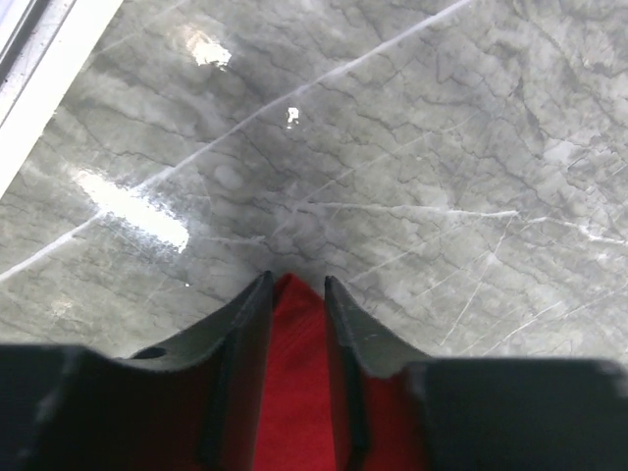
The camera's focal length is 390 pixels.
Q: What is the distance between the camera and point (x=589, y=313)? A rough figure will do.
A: I'd estimate 7 inches.
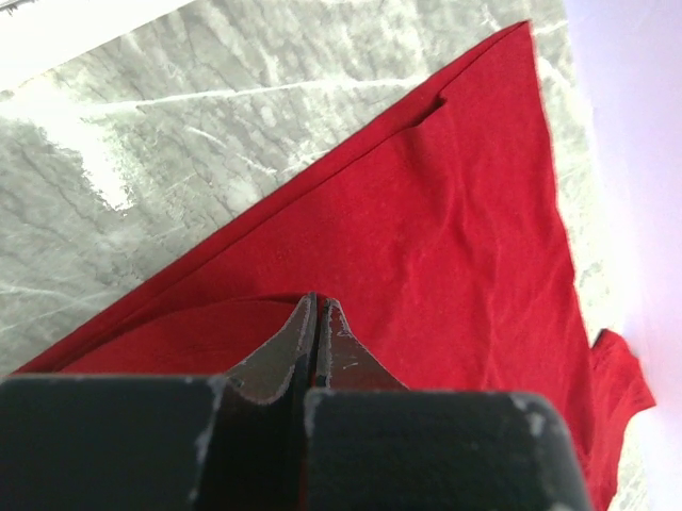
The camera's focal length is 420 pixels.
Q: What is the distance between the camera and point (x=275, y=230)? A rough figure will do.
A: I'd estimate 8 inches.
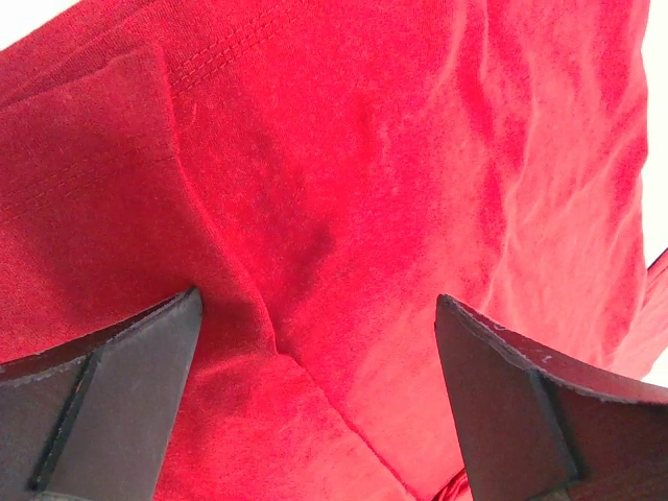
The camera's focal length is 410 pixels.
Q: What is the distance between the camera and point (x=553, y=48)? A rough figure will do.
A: I'd estimate 8 inches.
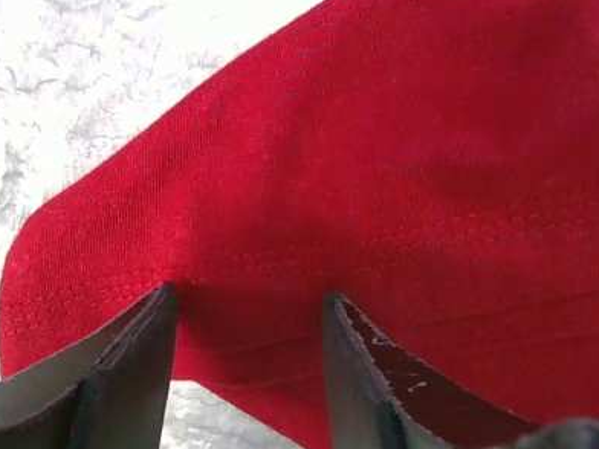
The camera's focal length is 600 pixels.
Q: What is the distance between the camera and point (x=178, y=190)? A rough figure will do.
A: I'd estimate 6 inches.
